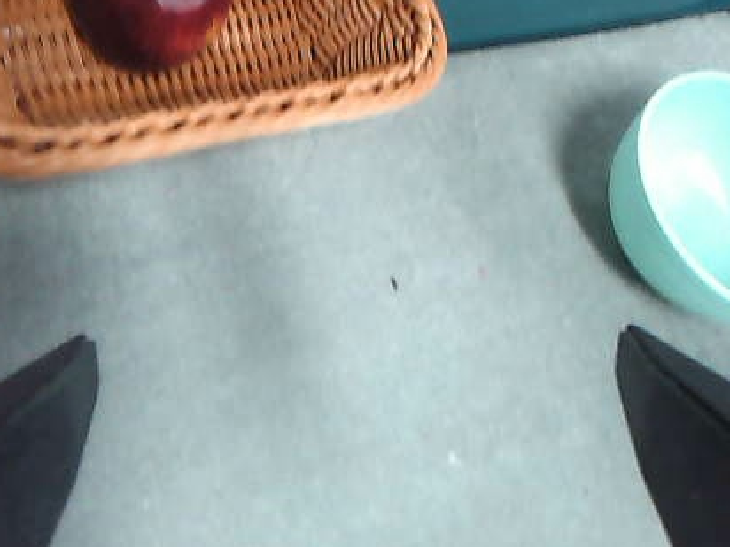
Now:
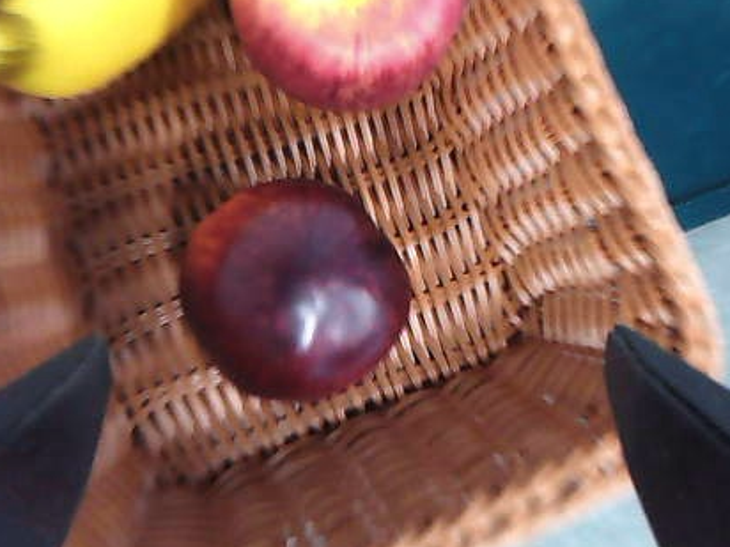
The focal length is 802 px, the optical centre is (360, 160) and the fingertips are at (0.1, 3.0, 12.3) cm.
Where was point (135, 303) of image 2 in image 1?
[28, 18]
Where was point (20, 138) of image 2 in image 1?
out of view
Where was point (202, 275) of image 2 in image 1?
out of view
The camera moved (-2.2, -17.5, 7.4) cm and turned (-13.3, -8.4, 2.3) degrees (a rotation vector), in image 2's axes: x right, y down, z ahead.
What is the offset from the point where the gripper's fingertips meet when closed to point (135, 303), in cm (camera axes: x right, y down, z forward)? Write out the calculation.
Same point in image 1: (28, 18)
Lens distortion: small
Corrected for the turn = (28, 18) rotated by (13.3, 8.4, -2.3) degrees = (133, -162)
Parallax in y = -162 - 303 = -465 px
Pixels from centre = -162 - 160 = -322 px
Depth = (focal length · move down - pixels from centre · move ahead) / parallax = (802 · (-17.5) - (-322) · 7.4) / (-465) = (-14035 - (-2382.8)) / (-465) = -11652.2 / (-465) = 25.1 cm
Right of the camera = (x - centre x) · depth / focal length = (135 - 360) · 25.1 / 802 = -7.0 cm
Down from the camera = (y - centre y) · depth / focal length = (303 - 160) · 25.1 / 802 = 4.5 cm
From the fingertips = (right, down, depth) - fingertips = (-7.0, 4.5, 25.1) - (0.1, 3.0, 12.3) = (-7.1, 1.5, 12.8) cm
If I closed now, would that point be between the fingertips? no
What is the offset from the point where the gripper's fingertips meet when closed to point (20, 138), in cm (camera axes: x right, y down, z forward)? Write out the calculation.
Same point in image 1: out of view, so can't triangulate
Depth by eye ≈ 24.4 cm
Right of the camera = (x - centre x) · depth / focal length = (20 - 360) · 24.4 / 802 = -10.3 cm
Down from the camera = (y - centre y) · depth / focal length = (138 - 160) · 24.4 / 802 = -0.7 cm
From the fingertips = (right, down, depth) - fingertips = (-10.3, -0.7, 24.4) - (0.1, 3.0, 12.3) = (-10.4, -3.7, 12.1) cm
If I closed now, would that point be between the fingertips? no
